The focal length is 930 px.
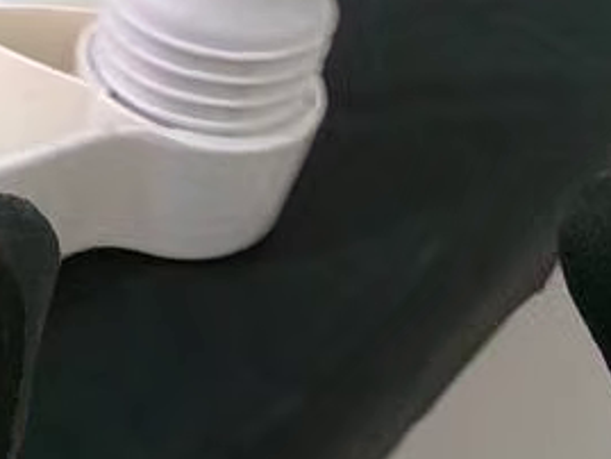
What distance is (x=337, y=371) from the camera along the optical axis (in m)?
0.23

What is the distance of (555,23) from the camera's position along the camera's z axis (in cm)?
38.6

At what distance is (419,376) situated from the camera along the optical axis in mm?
253

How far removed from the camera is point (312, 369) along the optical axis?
226 mm

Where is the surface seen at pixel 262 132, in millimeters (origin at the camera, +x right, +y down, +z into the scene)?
(-10, -23, 217)

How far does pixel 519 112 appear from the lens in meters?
0.33

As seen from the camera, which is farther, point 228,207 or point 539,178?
point 539,178

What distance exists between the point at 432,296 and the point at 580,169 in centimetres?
10.0

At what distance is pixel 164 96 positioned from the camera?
202 millimetres

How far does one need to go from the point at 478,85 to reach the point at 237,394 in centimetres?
16.9

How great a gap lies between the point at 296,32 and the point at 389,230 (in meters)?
0.08

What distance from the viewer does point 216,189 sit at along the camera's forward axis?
0.712 ft

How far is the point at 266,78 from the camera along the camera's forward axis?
0.690 feet

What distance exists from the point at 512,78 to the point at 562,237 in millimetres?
252

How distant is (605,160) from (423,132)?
8.7 centimetres

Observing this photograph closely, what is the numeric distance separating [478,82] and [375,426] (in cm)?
14.6

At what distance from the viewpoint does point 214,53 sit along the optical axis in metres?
0.20

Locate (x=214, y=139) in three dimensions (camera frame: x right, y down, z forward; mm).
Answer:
(-21, -20, 210)

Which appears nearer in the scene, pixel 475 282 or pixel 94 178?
pixel 94 178

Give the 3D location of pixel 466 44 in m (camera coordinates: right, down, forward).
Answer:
(0.062, -0.071, 0.352)

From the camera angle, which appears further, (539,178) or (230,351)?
(539,178)
